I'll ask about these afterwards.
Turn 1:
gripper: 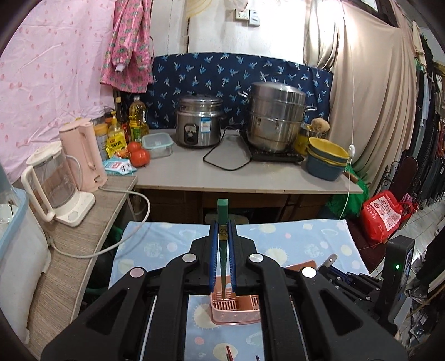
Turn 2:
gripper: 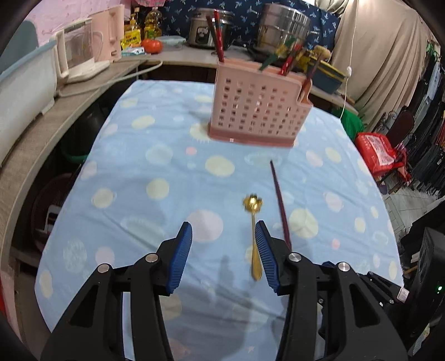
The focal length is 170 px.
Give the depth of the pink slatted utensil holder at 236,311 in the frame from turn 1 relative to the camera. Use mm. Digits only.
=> 187
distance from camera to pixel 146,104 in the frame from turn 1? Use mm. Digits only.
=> 993
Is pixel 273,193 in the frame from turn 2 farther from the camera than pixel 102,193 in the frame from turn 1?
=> no
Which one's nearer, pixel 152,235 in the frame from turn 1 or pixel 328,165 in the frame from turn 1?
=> pixel 152,235 in the frame from turn 1
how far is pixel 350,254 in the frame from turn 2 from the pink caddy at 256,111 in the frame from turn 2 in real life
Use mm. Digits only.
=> 299
